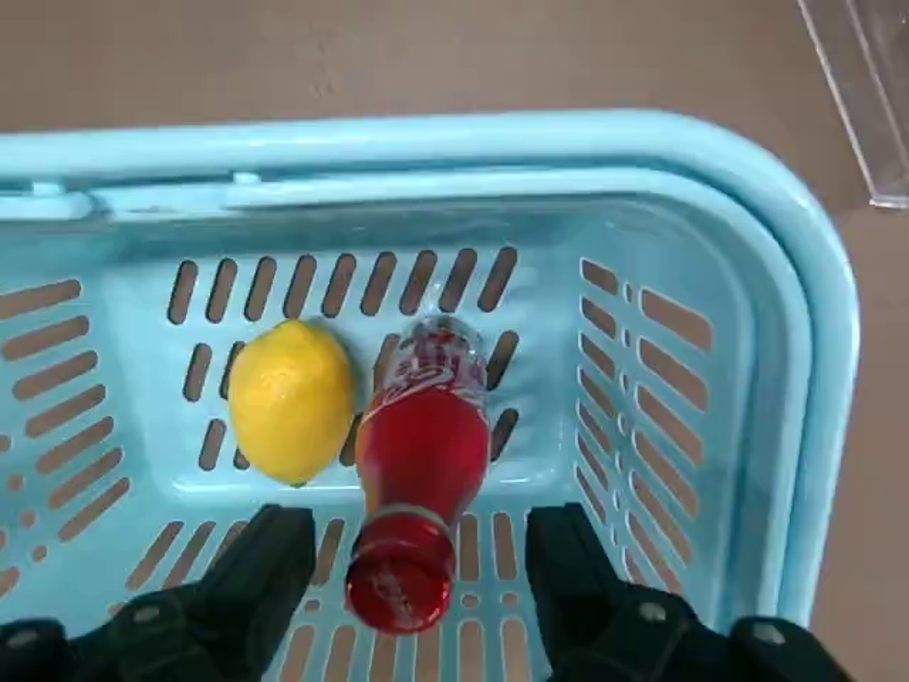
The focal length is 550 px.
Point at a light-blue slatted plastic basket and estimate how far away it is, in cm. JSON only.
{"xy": [624, 142], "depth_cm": 11.3}
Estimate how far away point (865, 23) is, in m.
0.26
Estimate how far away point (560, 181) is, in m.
0.12
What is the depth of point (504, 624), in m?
0.25
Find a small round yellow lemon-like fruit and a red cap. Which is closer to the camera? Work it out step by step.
Small round yellow lemon-like fruit: at (290, 402), depth ~ 26.5 cm
Red cap: at (402, 578), depth ~ 13.7 cm
Depths: 13.7 < 26.5
Closer to the camera: red cap
